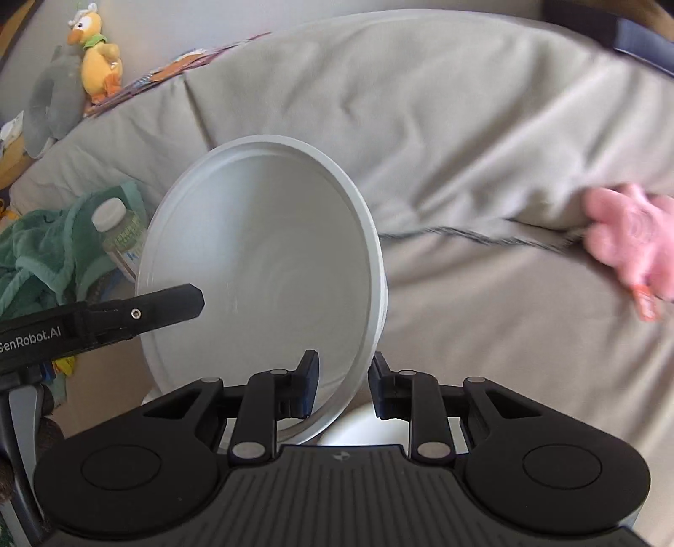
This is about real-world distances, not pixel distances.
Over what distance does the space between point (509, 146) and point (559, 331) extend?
0.218m

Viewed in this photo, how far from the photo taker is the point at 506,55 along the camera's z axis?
0.239 metres

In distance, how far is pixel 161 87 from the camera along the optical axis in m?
0.363

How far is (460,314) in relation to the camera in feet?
1.067

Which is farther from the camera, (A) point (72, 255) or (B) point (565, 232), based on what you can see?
(A) point (72, 255)

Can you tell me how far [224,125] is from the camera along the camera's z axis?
38.9cm

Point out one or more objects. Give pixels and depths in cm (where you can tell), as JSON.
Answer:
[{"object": "pink soft toy", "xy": [628, 243]}, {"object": "duck plush", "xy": [94, 50]}, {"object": "beige sofa cover", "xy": [464, 126], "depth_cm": 31.4}, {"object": "vitamin bottle", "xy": [121, 236], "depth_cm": 38.3}, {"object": "green towel", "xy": [37, 247]}]

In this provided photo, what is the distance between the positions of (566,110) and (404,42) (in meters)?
0.200

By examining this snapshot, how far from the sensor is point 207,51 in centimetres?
40.9

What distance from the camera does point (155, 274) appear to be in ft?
0.476

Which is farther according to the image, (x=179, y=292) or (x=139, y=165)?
(x=139, y=165)

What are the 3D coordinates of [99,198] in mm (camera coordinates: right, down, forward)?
(-467, -165, 458)

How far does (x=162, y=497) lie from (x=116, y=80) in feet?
2.758

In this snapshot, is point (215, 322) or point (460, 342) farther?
point (460, 342)

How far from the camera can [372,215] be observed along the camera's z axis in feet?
1.393

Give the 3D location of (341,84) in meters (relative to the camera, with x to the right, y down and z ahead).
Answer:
(-0.001, -0.233, 0.315)

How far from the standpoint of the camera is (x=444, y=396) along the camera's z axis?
87mm

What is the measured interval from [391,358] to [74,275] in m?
0.563
